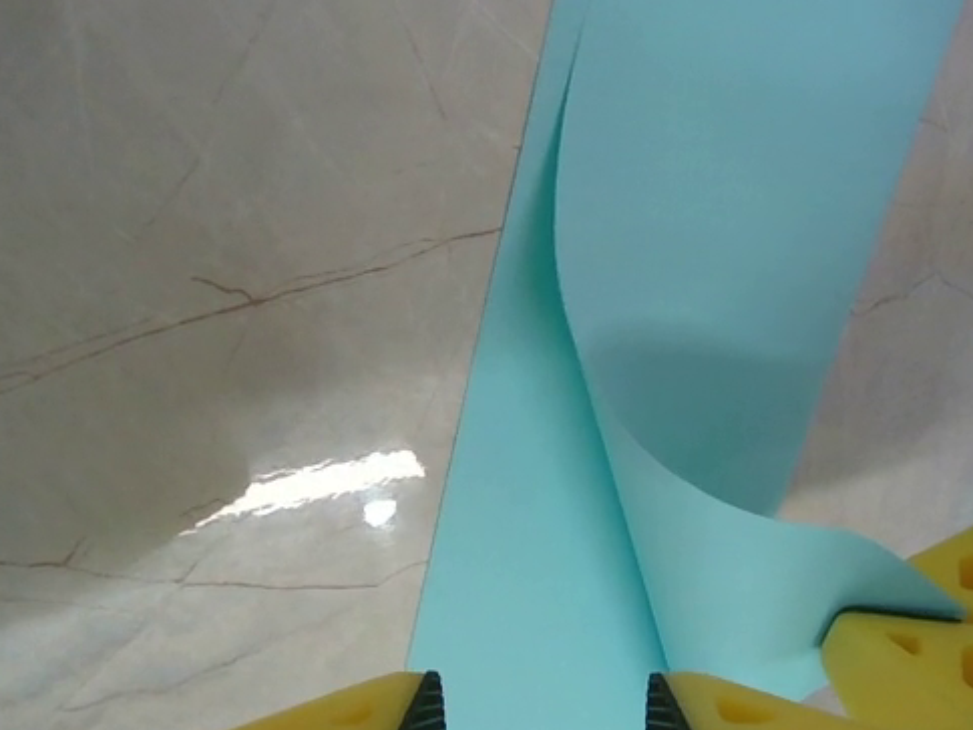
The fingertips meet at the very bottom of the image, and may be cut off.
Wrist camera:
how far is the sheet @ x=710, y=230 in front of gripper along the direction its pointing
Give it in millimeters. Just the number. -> 74
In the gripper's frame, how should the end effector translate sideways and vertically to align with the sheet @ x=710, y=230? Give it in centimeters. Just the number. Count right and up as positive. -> (3.1, 4.0)
